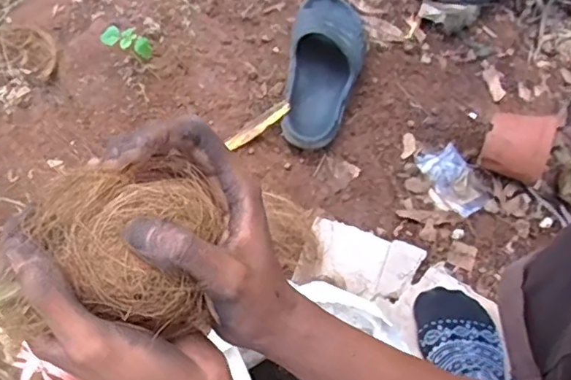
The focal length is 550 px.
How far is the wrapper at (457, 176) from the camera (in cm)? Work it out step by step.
Opposite edges: (421, 153), (469, 216)
True span ~ 11.9 cm
Span in the image = sqrt((469 - 421)**2 + (216 - 153)**2) = 79 px
Depth = focal length * true span / span in the image = 550 * 11.9 / 79 = 82.8 cm
